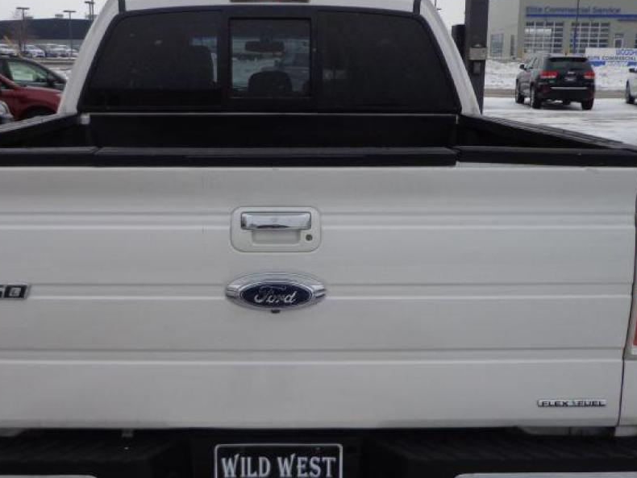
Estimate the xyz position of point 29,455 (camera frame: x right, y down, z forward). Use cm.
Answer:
(-77, 58, 213)

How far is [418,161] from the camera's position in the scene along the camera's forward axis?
6.83ft

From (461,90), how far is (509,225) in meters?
1.96

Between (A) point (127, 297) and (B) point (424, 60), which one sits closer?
(A) point (127, 297)

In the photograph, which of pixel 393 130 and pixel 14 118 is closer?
pixel 393 130

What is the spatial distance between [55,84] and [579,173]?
18046 millimetres

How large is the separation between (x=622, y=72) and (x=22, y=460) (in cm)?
6751

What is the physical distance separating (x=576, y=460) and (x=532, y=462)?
0.12 m

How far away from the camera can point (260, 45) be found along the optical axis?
3999 millimetres

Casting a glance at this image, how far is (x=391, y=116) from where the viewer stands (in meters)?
3.96

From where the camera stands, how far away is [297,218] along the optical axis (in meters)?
2.06

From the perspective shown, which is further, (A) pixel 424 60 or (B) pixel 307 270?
(A) pixel 424 60

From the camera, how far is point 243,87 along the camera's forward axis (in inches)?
157

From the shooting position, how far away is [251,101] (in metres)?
3.96

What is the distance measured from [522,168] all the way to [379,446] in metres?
0.84

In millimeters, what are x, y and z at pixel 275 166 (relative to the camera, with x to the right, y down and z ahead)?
(-110, -184, 2053)

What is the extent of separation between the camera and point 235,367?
2.14 m

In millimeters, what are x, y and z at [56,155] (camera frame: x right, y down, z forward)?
(-661, -209, 2010)

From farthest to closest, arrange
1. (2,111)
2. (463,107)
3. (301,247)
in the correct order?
(2,111), (463,107), (301,247)

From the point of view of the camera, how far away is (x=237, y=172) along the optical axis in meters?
2.05

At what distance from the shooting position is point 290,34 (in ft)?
13.1

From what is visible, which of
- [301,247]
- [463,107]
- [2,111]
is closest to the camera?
[301,247]

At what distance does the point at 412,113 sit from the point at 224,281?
85.2 inches
